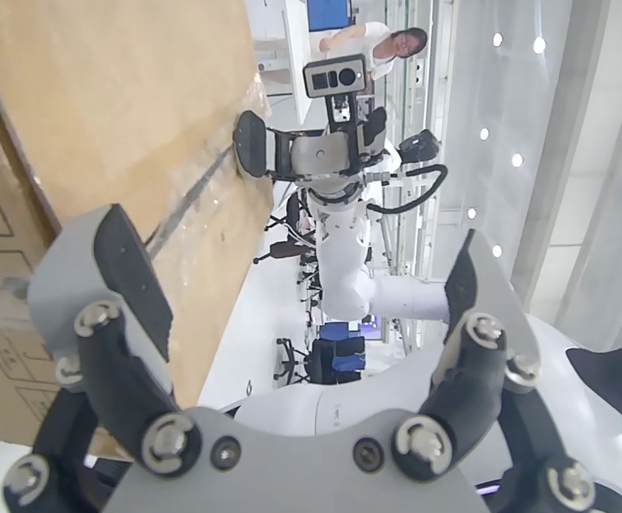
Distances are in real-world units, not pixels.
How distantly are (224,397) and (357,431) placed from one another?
9.827ft

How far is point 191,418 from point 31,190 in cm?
9.1

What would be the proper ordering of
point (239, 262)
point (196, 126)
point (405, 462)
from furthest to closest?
1. point (239, 262)
2. point (196, 126)
3. point (405, 462)

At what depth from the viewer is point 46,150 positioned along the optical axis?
100mm

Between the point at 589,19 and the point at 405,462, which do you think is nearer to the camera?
the point at 405,462

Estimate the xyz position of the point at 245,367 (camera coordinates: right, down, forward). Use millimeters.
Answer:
(-604, 1018, 3214)

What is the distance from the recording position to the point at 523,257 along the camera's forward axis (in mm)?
6208

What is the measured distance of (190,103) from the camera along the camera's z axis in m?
0.195

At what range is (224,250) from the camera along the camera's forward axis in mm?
255

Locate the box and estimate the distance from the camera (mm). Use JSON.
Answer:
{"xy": [69, 53], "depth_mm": 105}

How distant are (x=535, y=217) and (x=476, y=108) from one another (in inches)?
85.80

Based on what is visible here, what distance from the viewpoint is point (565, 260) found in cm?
556.1

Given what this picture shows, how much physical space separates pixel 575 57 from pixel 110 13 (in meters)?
6.095

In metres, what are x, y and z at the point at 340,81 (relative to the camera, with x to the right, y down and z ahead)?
(0.031, -0.183, 0.336)

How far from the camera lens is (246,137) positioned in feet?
0.913

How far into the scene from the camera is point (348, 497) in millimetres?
56

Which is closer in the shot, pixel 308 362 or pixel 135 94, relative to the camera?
pixel 135 94

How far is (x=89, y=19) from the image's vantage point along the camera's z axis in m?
0.113
